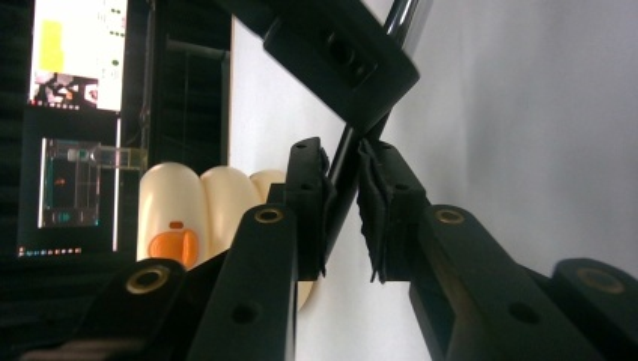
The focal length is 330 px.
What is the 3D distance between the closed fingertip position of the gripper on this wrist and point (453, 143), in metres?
0.04

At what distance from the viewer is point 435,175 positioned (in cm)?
12.7

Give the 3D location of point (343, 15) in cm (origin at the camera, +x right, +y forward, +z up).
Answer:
(0.6, 7.5, 3.8)

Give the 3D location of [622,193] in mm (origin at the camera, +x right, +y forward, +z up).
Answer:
(72, 77, -3)

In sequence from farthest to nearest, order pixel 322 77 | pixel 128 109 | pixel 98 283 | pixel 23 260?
pixel 128 109, pixel 98 283, pixel 23 260, pixel 322 77

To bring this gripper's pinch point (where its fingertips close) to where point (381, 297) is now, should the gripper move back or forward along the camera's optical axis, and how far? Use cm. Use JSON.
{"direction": "forward", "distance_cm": 4.1}

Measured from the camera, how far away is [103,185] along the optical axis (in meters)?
1.31

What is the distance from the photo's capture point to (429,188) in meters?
0.13

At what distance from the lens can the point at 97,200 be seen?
4.255ft

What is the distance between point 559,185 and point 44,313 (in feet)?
5.67

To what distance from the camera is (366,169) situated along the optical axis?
9.3 cm

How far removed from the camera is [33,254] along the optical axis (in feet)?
4.04

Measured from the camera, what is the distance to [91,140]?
4.626 ft

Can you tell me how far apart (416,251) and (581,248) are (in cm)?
4.3

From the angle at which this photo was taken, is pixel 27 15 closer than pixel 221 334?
No

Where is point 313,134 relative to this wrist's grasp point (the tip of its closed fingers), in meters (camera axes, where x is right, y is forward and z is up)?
(-0.014, 0.106, 0.033)

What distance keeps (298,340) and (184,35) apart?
1.82 metres

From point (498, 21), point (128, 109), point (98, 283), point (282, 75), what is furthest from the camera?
point (128, 109)

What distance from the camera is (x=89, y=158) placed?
1.18 meters

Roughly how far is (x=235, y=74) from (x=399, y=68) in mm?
369

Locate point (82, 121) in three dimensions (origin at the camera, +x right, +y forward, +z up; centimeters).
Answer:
(-103.0, 140.6, 25.9)

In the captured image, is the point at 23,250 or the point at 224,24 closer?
the point at 23,250

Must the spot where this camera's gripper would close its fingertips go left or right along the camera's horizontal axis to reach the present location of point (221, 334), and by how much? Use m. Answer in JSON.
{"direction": "left", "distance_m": 0.024}

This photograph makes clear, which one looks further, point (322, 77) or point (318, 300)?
point (318, 300)

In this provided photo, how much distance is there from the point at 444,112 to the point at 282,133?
16.5cm

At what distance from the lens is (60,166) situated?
4.085 feet

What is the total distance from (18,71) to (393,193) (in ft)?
6.06
